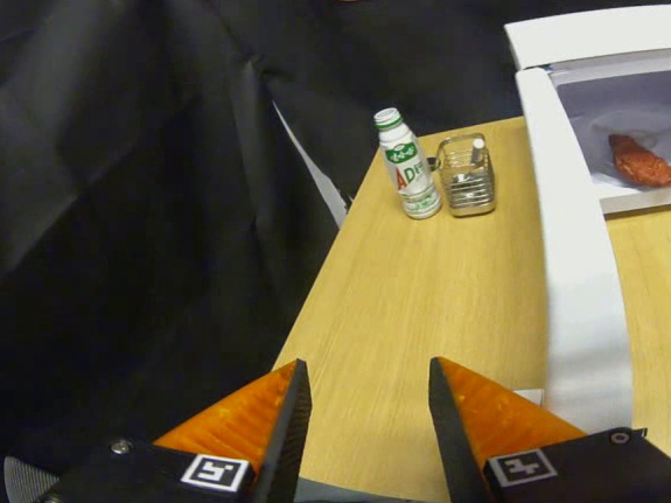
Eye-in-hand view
small white bottle visible ... yes
pixel of the wooden counter ... 445,299
point 309,148 to point 292,214 straight line ... 22.8 cm
nearer the camera, point 609,112 or point 279,155 ... point 609,112
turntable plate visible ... no
